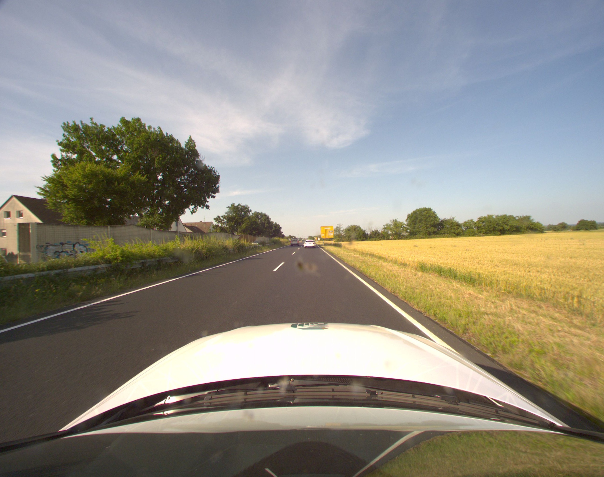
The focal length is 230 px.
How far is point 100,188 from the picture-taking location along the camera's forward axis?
23366 millimetres

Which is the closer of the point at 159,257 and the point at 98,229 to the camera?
the point at 159,257

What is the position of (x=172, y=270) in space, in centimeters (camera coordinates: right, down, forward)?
(-640, 159, 1084)

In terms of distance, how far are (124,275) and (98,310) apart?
3.86 metres

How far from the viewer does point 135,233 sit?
1018 inches

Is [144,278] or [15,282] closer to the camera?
[15,282]

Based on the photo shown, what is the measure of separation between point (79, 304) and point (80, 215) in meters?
26.3

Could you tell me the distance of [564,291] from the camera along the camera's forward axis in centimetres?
655

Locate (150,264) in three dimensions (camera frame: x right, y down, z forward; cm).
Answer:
(-718, 125, 1044)

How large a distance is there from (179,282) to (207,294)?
2572 mm

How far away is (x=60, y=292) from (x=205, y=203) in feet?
114

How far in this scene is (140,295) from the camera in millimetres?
6430

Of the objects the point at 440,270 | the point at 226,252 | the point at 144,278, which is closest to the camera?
the point at 144,278

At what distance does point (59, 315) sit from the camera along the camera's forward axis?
476 centimetres

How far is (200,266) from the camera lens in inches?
503

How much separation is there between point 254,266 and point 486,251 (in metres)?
22.3

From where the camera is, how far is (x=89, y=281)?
24.1 ft

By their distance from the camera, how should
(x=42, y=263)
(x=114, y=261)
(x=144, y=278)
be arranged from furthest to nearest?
(x=144, y=278) > (x=114, y=261) > (x=42, y=263)

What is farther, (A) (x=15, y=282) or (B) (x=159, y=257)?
(B) (x=159, y=257)

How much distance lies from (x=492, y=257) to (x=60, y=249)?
1286 inches

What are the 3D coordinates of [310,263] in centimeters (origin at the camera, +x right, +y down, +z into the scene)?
(30, 164, 1435)

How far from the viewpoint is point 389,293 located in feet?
20.3

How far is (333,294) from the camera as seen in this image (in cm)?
628
